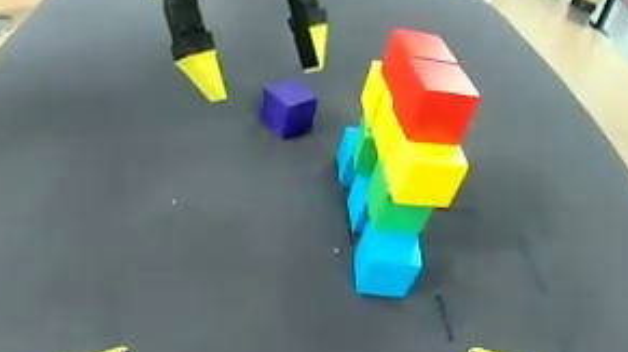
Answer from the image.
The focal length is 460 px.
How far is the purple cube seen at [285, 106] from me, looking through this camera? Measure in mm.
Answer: 323 millimetres
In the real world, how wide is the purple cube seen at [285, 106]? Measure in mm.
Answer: 43 millimetres
